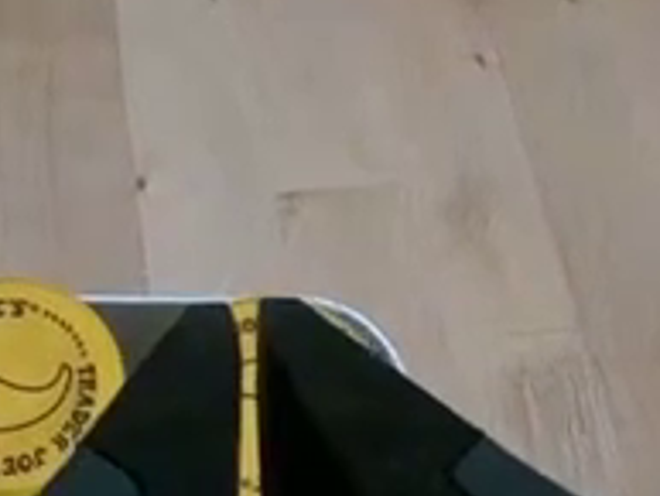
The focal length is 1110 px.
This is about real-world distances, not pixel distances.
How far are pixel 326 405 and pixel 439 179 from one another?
0.317 m

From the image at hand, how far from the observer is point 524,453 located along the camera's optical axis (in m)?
0.363

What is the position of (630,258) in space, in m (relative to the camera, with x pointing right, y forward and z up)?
(0.099, 0.401, -0.003)

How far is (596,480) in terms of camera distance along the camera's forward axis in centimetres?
36.5

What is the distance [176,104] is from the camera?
38.5cm

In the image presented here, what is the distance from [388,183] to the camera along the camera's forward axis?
392mm

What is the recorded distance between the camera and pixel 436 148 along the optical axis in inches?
15.81

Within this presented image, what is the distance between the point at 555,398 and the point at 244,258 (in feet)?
0.352

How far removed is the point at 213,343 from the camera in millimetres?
96

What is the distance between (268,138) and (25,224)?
0.295ft

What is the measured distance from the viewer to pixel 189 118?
15.12 inches

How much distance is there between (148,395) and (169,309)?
7.34 inches

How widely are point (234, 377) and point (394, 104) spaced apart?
0.324 meters

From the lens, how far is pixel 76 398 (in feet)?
0.727

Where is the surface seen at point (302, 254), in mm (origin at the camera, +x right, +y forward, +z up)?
(-10, 372, -2)

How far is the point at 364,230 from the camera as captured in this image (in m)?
0.381

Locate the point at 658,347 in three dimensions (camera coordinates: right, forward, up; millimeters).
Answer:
(104, 389, -31)
